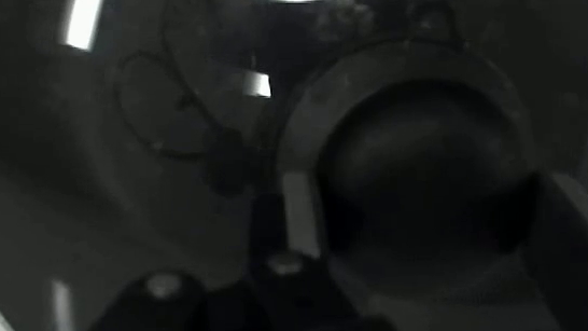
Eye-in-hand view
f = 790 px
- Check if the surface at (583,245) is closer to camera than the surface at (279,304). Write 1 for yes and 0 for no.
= 0
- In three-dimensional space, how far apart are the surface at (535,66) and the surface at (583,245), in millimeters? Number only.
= 82
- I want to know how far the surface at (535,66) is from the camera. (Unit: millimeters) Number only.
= 213
